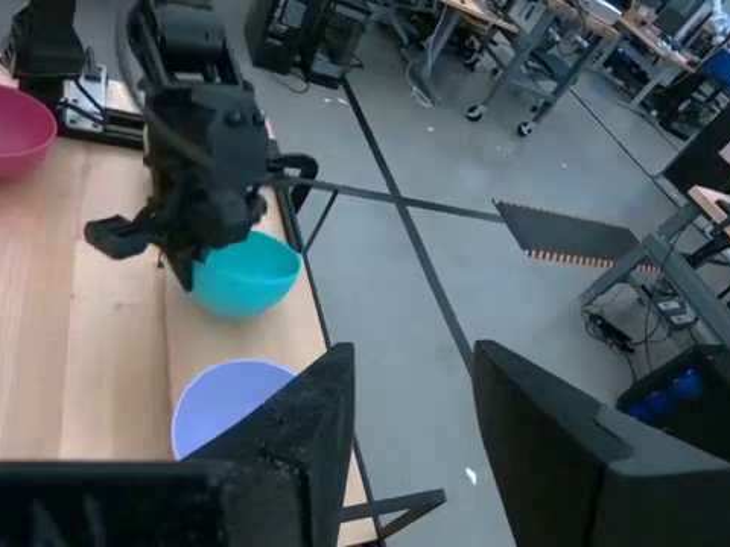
- What's the z-distance of the spot at (613,345) from the camera (feet)?
= 8.4
- How far is the spot at (467,202) located from the spot at (639,365) (feet)?
= 4.1
- Of the spot at (613,29) and the spot at (239,341), which sits deeper in the scene?
= spot at (613,29)
- Give an estimate of the distance between the spot at (613,345) and the spot at (239,341). Give it in feet.
= 8.1
- How far away from the viewer does the spot at (321,243) sit (feet)?
= 6.9
